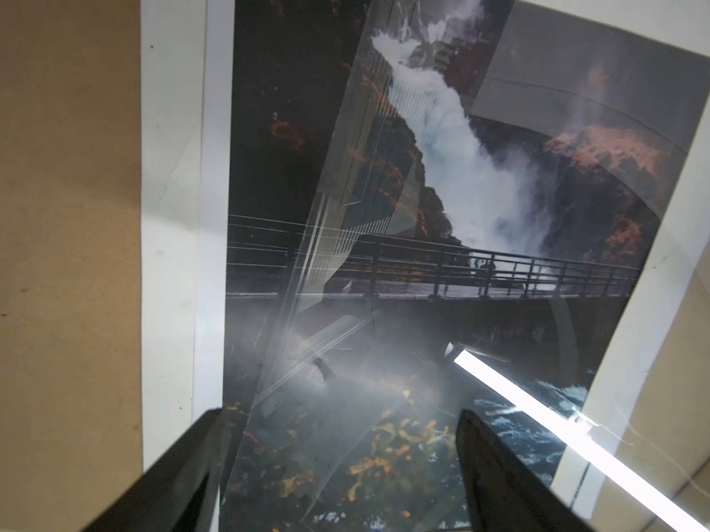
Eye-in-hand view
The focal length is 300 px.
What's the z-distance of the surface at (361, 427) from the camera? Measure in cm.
Around 18.7 centimeters
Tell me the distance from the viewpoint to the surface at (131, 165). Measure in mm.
Around 127 millimeters
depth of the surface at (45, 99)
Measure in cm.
Around 11.6 centimeters
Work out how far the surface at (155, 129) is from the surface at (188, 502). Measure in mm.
Around 132 millimeters
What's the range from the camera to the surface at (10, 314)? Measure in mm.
Around 136 millimeters
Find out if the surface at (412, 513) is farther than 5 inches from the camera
Yes
